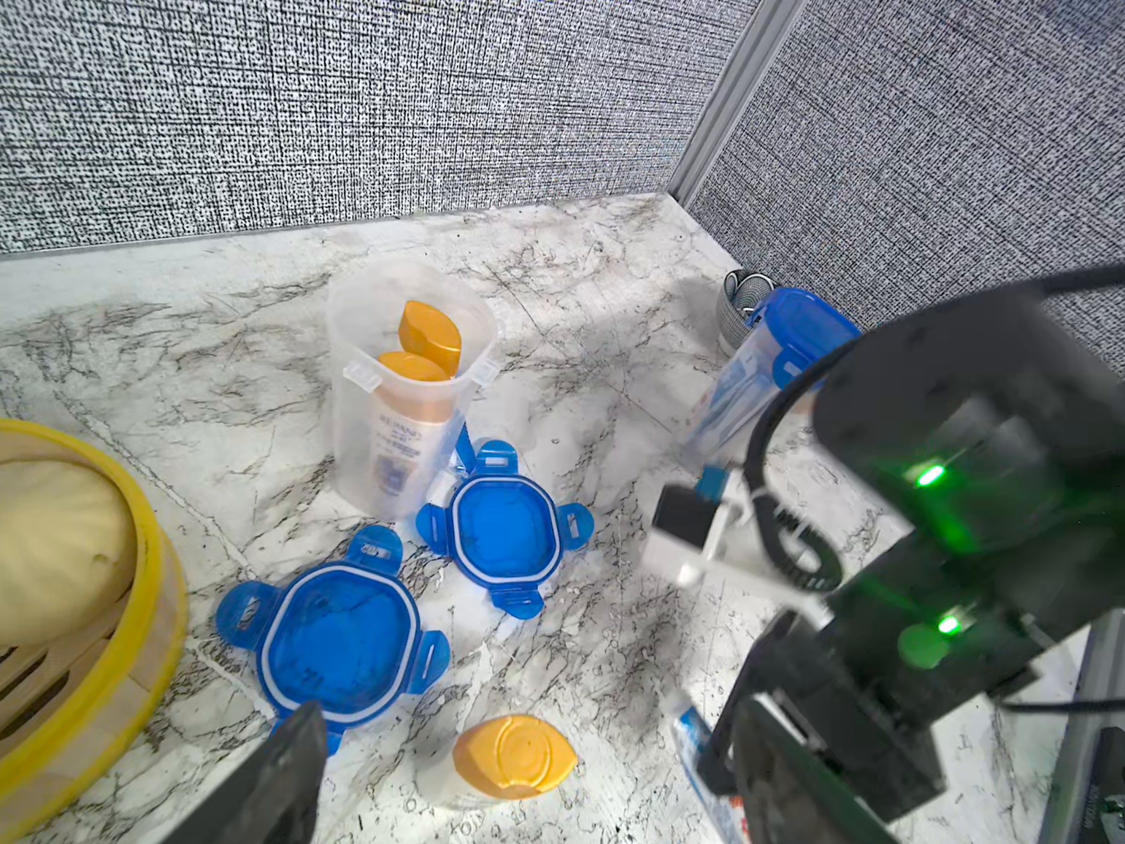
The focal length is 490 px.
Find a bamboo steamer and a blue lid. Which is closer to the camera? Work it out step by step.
Bamboo steamer: at (19, 695), depth ≈ 20.1 cm
Blue lid: at (336, 637), depth ≈ 27.2 cm
Compare the depths: 20.1 < 27.2
Closer: bamboo steamer
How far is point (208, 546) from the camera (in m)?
0.278
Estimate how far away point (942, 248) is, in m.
0.574
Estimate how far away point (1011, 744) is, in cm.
38.9
